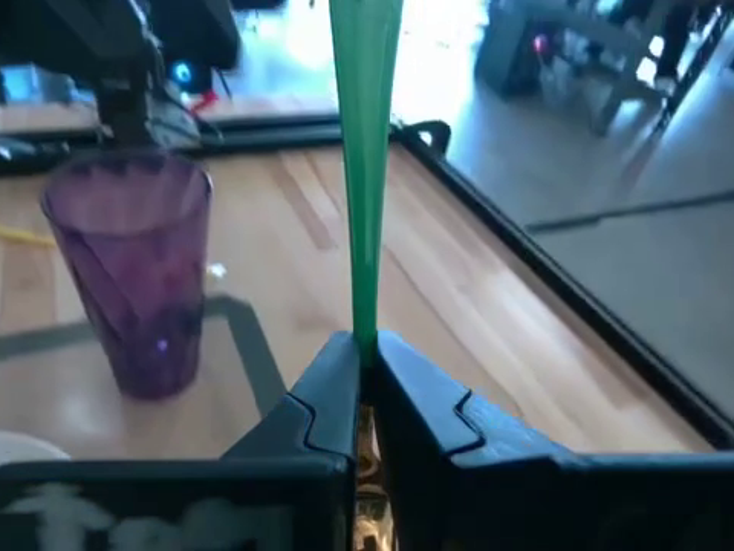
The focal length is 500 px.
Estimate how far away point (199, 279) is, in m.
0.306
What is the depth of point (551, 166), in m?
2.577
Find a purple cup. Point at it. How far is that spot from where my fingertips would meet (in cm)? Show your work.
Where the fingertips would meet: at (374, 357), depth ≈ 10.9 cm
Purple cup: at (126, 198), depth ≈ 31.1 cm
Ahead = object depth − fingertip depth = 31.1 − 10.9 = 20.2 cm
Right of the fingertips ≈ -13.6 cm
Down from the fingertips ≈ -6.5 cm
Distance = √(ahead² + right² + down²) = √(20.2² + (-13.6)² + (-6.5)²) = 25.2 cm
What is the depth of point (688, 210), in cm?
240.0
